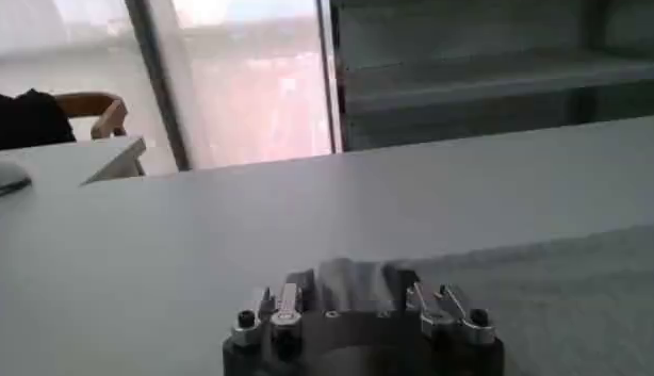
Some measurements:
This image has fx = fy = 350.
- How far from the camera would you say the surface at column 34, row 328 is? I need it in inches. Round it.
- approximately 8 in
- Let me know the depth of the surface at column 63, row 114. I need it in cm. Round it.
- approximately 131 cm
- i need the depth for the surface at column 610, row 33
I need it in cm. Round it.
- approximately 116 cm
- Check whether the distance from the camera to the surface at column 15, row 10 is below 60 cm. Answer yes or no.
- no
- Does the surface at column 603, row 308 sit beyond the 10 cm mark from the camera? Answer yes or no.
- yes
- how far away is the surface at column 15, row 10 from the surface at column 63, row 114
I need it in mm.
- approximately 453 mm
